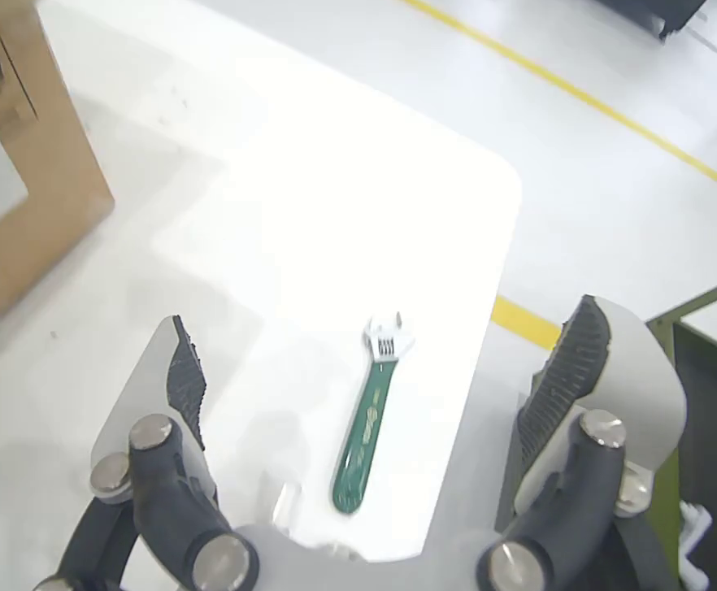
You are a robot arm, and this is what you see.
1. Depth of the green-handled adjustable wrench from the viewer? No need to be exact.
28 cm
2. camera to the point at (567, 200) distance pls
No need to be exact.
144 cm
